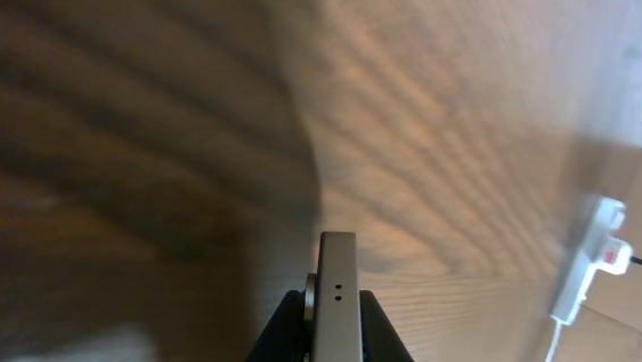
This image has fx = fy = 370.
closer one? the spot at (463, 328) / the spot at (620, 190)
the spot at (463, 328)
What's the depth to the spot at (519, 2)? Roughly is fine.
16 centimeters
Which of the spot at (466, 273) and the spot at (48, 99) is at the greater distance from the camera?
the spot at (466, 273)
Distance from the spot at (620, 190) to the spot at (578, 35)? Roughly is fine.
68 centimeters
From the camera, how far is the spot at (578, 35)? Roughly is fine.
23 centimeters
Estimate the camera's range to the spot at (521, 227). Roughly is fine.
28 centimeters
